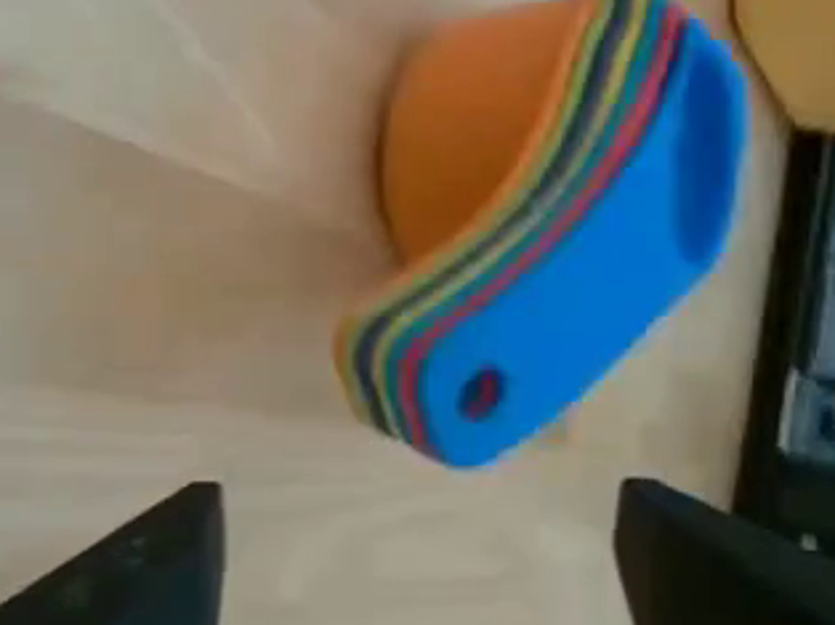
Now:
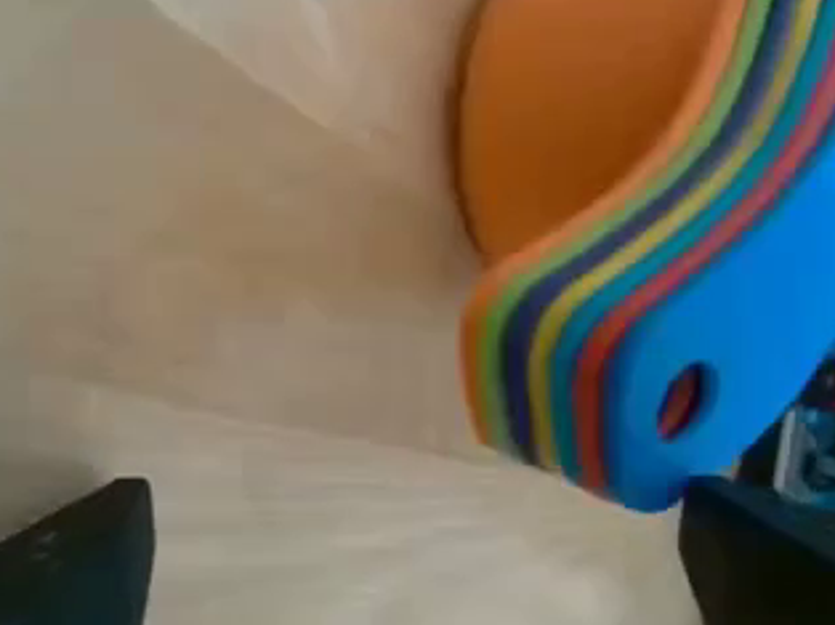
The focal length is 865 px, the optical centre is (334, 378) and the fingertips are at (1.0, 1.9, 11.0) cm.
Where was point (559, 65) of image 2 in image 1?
[442, 128]
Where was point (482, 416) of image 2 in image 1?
[354, 405]
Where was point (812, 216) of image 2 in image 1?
[603, 244]
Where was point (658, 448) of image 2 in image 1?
[468, 426]
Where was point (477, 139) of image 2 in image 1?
[391, 182]
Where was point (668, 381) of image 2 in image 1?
[465, 381]
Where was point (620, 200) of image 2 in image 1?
[451, 249]
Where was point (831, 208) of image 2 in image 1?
[622, 236]
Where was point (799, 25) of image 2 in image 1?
[605, 101]
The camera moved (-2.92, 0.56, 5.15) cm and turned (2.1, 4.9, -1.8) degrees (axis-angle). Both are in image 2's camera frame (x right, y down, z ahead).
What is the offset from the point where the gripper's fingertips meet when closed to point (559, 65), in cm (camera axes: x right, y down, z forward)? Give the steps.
Same point in image 1: (442, 128)
Lens distortion: small
With the camera's turn undone = (442, 128) rotated by (-2.1, -4.9, 1.8) degrees = (374, 166)
Shift in x = 374 - 559 = -185 px
Pixels from centre = 374 - 334 = 40 px
Depth = (focal length × move right - pixels from centre × move ahead) / shift = (865 × (-2.92) - 40 × 5.15) / (-185) = (-2525.8 - 206) / (-185) = -2731.8 / (-185) = 14.8 cm
Right of the camera = (x - centre x) × depth / focal length = (559 - 334) × 14.8 / 865 = 3.8 cm
Down from the camera = (y - centre y) × depth / focal length = (65 - 378) × 14.8 / 865 = -5.4 cm
Offset = (right, down, depth) - fingertips = (3.8, -5.4, 14.8) - (1.0, 1.9, 11.0) = (2.8, -7.3, 3.8) cm
Would closing now pinch that exact spot? no
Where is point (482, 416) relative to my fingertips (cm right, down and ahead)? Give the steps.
Same point in image 1: (354, 405)
Lens distortion: small
With the camera's turn undone = (354, 405) rotated by (-2.1, -4.9, 1.8) degrees = (279, 436)
Shift in x = 279 - 482 = -203 px
Pixels from centre = 279 - 334 = -55 px
Depth = (focal length × move right - pixels from centre × move ahead) / shift = (865 × (-2.92) - (-55) × 5.15) / (-203) = (-2525.8 - (-283.25)) / (-203) = -2242.55 / (-203) = 11.0 cm
Right of the camera = (x - centre x) × depth / focal length = (482 - 334) × 11.0 / 865 = 1.9 cm
Down from the camera = (y - centre y) × depth / focal length = (416 - 378) × 11.0 / 865 = 0.5 cm
Offset = (right, down, depth) - fingertips = (1.9, 0.5, 11.0) - (1.0, 1.9, 11.0) = (0.9, -1.4, 0.0) cm
Would closing now pinch that exact spot? maybe
